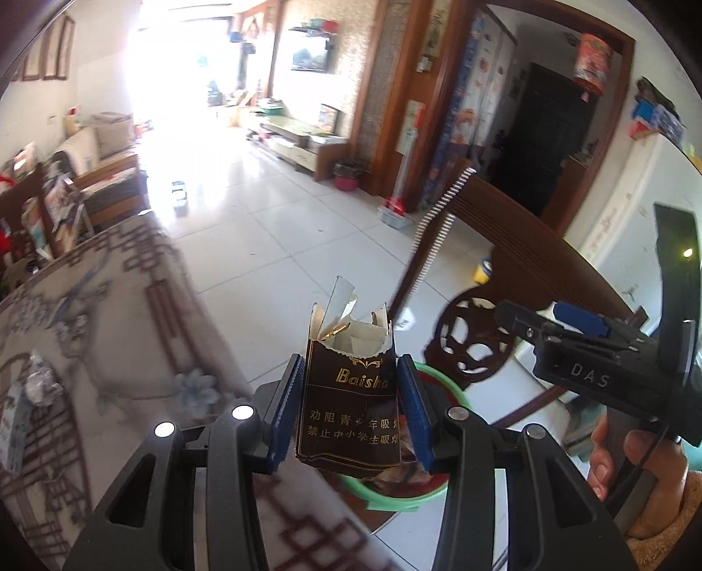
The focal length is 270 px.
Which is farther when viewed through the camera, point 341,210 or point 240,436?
point 341,210

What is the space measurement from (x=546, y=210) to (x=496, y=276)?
248.7 cm

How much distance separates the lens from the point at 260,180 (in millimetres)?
2304

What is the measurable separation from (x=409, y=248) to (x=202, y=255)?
1400 mm

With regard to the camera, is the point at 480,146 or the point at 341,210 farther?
the point at 480,146

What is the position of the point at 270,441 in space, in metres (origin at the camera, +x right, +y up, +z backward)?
(-0.023, -0.042, -0.067)

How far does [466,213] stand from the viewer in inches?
16.56

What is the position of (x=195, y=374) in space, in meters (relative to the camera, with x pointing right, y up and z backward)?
(-0.189, -0.096, -0.281)

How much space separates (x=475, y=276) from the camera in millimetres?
1763

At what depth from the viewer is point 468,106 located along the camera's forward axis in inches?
70.82

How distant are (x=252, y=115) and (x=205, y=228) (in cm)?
234.8

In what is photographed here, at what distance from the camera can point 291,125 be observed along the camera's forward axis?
2.585m

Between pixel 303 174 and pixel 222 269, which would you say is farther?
pixel 303 174

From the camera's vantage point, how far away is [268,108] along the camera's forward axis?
2830mm

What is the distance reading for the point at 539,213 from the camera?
2.752 meters

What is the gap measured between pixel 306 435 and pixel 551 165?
3.762m

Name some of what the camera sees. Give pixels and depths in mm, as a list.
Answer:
- torn brown cigarette pack (351,409): 106 mm

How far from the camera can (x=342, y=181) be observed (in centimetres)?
227.0
